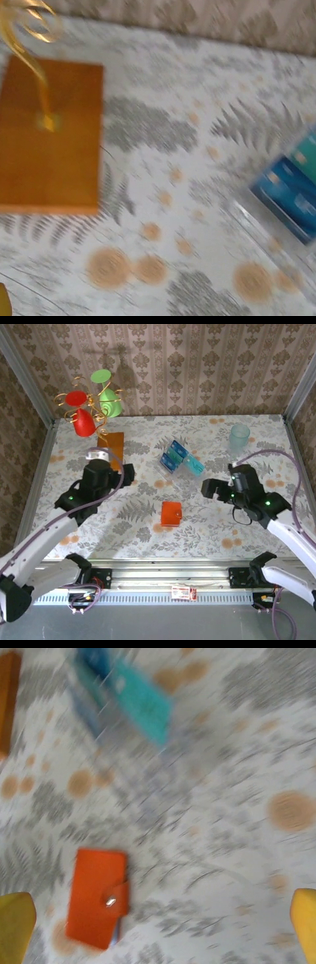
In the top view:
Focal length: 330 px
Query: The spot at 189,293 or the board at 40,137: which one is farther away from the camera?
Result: Comparing the spot at 189,293 with the board at 40,137, the object at greater depth is the board at 40,137.
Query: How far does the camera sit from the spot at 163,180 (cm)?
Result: Looking through the camera, the spot at 163,180 is about 37.9 centimeters away.
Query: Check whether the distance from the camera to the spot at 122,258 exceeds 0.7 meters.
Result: no
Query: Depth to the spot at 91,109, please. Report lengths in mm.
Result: Seen from the camera, the spot at 91,109 lies at a depth of 397 millimeters.
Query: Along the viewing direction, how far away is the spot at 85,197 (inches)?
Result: Along the camera's viewing axis, the spot at 85,197 is 12.9 inches out.
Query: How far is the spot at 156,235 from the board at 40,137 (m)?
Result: The direct distance between the spot at 156,235 and the board at 40,137 works out to 0.164 meters.
